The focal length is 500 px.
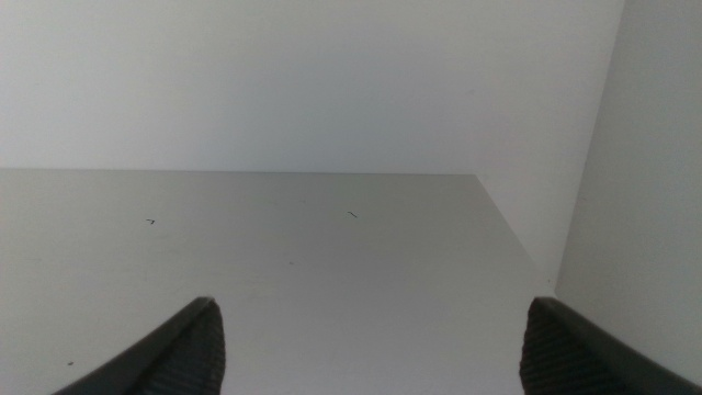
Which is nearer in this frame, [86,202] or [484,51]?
[86,202]

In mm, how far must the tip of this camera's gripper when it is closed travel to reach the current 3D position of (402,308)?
304

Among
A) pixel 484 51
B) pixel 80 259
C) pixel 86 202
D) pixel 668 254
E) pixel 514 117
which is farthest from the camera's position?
pixel 514 117

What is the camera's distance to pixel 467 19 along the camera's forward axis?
58.8 centimetres

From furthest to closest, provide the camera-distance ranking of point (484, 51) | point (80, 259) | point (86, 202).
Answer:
point (484, 51)
point (86, 202)
point (80, 259)

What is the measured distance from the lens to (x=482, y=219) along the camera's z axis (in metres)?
0.566

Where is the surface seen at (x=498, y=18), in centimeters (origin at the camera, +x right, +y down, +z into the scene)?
(17.4, -21.1, 58.9)

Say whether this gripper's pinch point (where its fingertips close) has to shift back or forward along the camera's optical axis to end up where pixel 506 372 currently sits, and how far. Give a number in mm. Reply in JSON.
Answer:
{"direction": "forward", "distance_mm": 234}

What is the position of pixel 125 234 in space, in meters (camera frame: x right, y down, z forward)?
(-0.229, 0.038, 0.507)

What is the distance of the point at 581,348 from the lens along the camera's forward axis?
0.092 m

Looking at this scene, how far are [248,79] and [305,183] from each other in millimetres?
147

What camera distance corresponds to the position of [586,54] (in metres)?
0.611

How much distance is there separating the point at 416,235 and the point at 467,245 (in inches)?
2.11

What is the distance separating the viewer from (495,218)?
1.871ft

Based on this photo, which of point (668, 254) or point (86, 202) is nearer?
point (668, 254)

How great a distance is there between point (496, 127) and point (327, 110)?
0.222 metres

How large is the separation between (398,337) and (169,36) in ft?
1.434

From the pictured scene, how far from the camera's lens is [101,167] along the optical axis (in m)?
0.657

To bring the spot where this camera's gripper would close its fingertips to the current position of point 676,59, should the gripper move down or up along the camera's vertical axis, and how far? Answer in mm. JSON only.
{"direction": "up", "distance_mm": 170}

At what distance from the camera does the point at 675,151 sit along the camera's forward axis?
0.505 m

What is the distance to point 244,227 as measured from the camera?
529mm

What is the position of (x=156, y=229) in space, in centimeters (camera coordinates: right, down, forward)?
(-20.3, 3.5, 51.8)

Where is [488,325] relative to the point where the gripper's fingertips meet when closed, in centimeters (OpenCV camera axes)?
(10.3, 7.2, 28.1)

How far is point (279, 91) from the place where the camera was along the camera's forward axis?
0.620 metres

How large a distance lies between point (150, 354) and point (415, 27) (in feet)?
1.848

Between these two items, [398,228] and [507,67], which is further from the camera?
[507,67]

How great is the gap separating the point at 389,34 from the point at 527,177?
0.895ft
